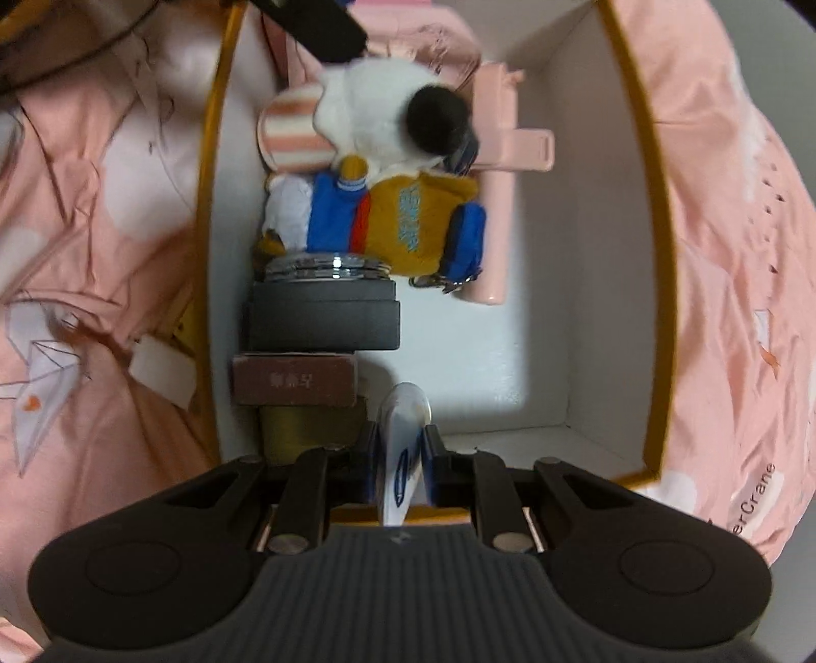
Question: Set the gripper width for the small brown box at <264, 378>: how wide is it? Answer in a sentence.
Answer: From the image, the width of the small brown box at <264, 378> is estimated at 2.5 centimetres.

Question: Find the distance between the small brown box at <264, 378> and the camera. Answer in a sentence.
Answer: In camera coordinates, the small brown box at <264, 378> has a depth of 17.3 centimetres.

